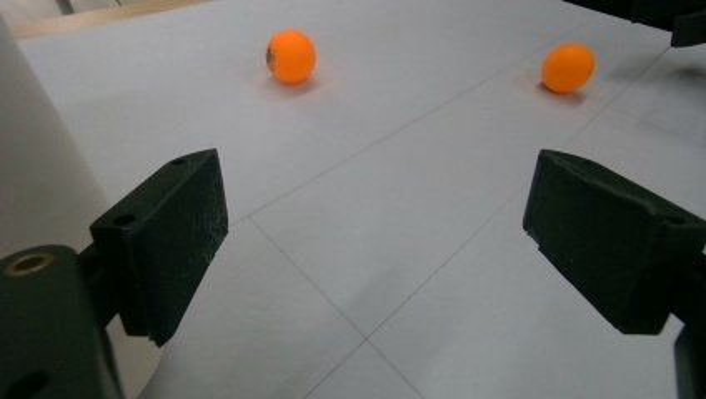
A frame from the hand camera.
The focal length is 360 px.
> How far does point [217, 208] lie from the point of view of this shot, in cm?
Somewhere near 9.3 centimetres.
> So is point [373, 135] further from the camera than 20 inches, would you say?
no
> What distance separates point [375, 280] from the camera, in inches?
7.0 inches.
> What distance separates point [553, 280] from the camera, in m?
The camera is 0.186 metres from point [553, 280].
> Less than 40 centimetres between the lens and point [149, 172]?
yes
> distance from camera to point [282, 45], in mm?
Estimated at 272 millimetres.
